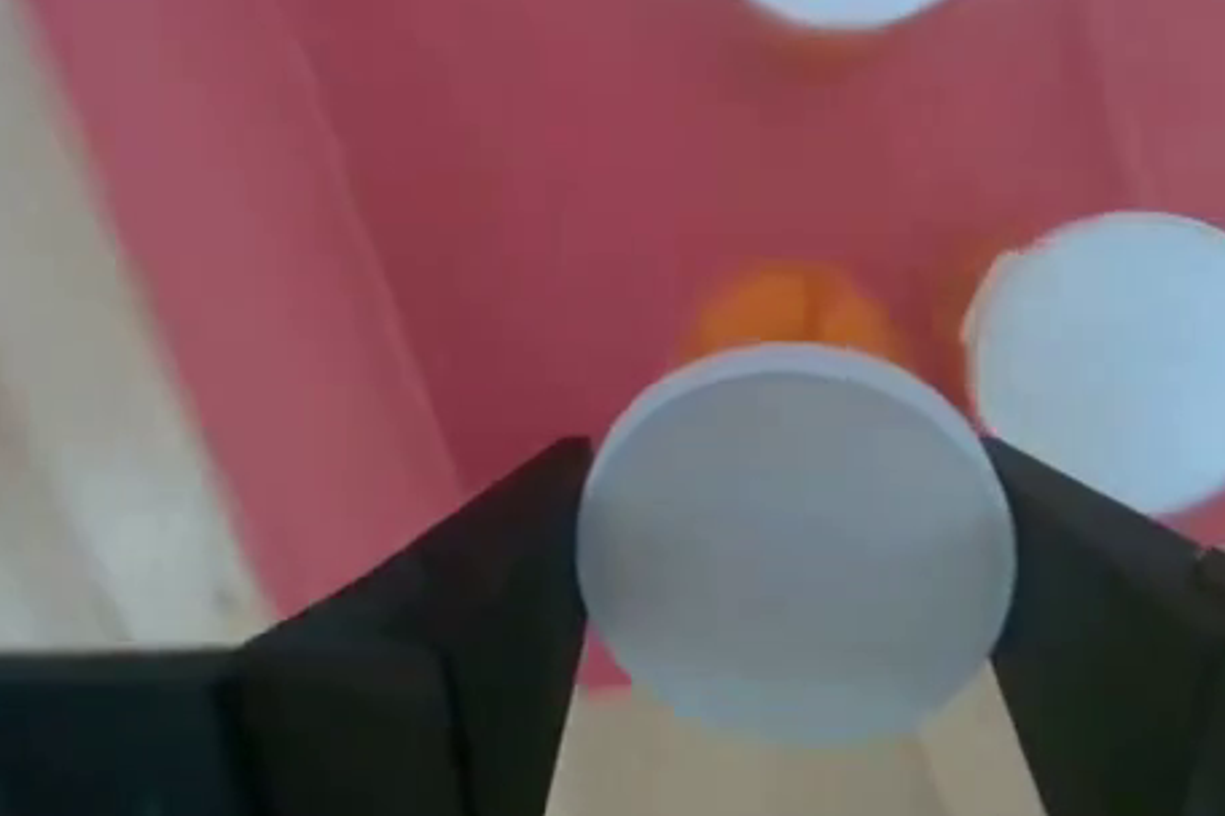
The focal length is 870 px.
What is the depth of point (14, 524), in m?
0.241
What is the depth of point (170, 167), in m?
0.216
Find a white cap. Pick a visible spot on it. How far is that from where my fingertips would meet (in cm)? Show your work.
Where the fingertips would meet: at (756, 498), depth ~ 10.9 cm
White cap: at (796, 538), depth ~ 8.9 cm
Ahead = object depth - fingertip depth = 8.9 - 10.9 = -2.0 cm
Right of the fingertips ~ 0.2 cm
Down from the fingertips ~ 0.1 cm
Distance = sqrt(ahead**2 + right**2 + down**2) = sqrt((-2.0)**2 + 0.2**2 + 0.1**2) = 2.0 cm
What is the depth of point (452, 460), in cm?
21.9
